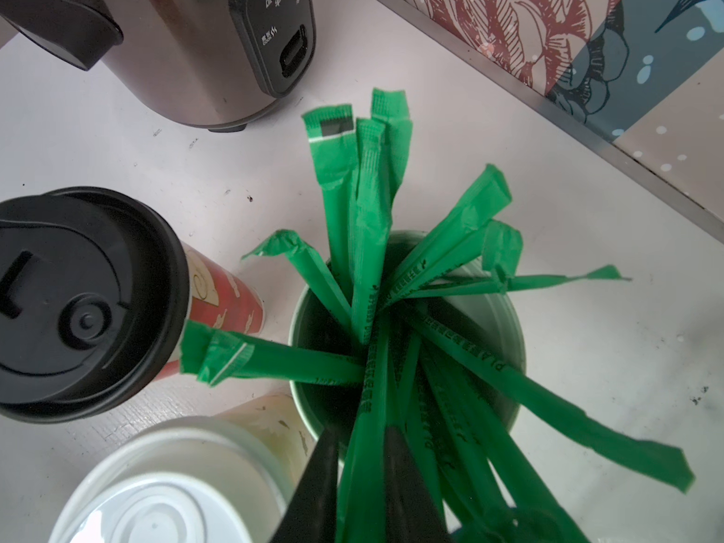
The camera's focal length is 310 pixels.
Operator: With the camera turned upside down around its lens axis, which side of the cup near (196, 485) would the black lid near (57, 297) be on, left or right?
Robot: right
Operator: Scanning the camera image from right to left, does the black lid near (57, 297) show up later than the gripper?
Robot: yes
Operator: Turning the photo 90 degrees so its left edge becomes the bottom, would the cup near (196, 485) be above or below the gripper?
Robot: below
